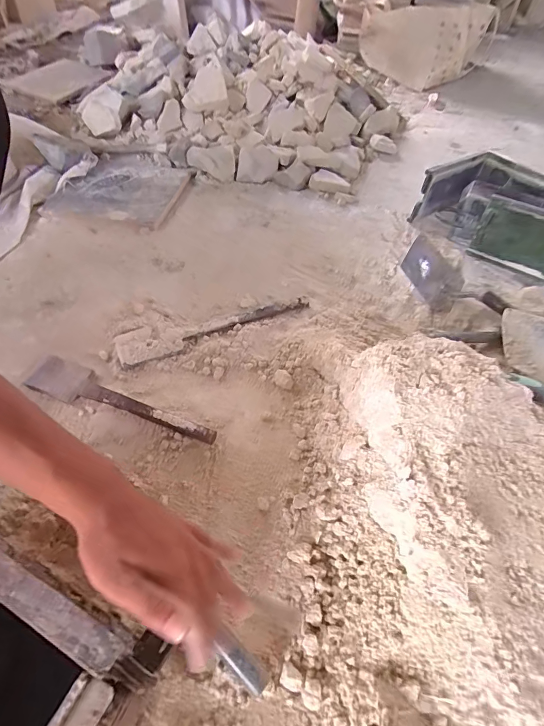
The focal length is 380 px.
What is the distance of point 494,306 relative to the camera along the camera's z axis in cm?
66.7

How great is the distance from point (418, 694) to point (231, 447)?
0.307 m

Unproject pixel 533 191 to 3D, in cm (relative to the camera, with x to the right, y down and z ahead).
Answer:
(57.3, -37.6, 83.0)

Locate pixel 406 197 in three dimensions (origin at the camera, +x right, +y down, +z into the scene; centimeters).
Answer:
(31.9, -39.1, 89.5)

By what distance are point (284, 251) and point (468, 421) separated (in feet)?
1.568

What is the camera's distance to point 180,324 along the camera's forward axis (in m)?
0.611

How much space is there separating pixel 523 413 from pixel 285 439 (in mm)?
295

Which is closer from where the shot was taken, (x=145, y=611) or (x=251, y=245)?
(x=145, y=611)

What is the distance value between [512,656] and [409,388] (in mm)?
262

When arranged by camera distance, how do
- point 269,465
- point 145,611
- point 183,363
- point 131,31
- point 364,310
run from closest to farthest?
point 145,611
point 269,465
point 183,363
point 364,310
point 131,31

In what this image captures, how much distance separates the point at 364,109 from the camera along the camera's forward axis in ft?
3.694

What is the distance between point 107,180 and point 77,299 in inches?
14.74

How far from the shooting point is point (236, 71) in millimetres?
1031

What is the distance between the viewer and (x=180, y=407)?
0.526 meters

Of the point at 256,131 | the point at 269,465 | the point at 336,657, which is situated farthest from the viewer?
the point at 256,131

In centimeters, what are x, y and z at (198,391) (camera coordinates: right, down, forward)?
(-10.5, 4.1, 54.3)

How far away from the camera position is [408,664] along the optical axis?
356mm

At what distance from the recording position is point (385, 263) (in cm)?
74.5

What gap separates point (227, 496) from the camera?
0.458 metres

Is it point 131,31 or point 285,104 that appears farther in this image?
point 131,31

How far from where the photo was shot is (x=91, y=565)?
10.88 inches

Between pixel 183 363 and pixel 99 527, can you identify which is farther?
pixel 183 363

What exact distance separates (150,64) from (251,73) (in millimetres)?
278
